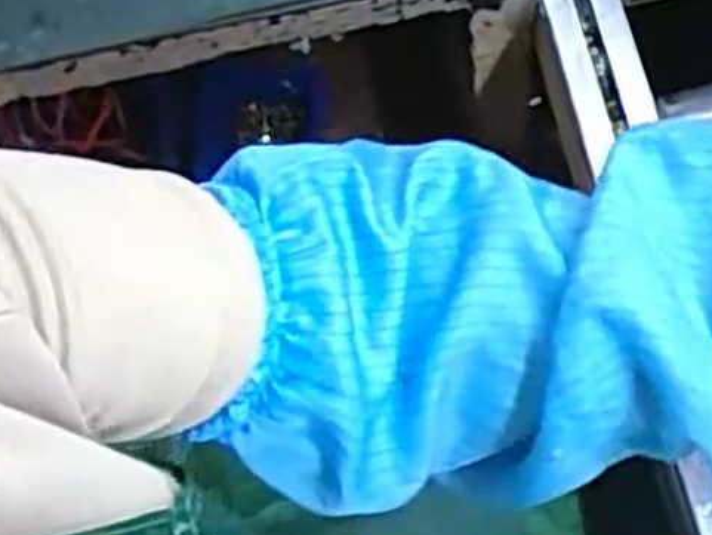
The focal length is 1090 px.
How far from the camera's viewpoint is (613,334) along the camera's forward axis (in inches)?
12.06

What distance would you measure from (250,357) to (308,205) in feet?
0.16

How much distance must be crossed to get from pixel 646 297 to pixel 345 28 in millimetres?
310

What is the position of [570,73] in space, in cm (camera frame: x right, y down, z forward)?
(11.4, -10.2, 56.2)

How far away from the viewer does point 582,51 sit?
557 millimetres

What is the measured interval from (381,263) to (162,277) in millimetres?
69

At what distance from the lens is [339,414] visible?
1.045 feet

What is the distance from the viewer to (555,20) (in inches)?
22.06

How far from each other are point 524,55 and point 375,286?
33.4cm

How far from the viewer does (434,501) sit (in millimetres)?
596

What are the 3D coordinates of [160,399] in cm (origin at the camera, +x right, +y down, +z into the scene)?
(-5.0, 3.3, 29.7)

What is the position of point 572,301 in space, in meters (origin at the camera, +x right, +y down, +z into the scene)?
(0.062, 0.010, 0.309)

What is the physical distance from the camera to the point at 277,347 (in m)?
0.32

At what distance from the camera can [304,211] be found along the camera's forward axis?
32.6cm

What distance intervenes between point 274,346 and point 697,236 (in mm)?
130

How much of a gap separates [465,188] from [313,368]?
0.08 m

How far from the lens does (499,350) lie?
1.089 ft

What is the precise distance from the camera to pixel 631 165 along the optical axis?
339mm
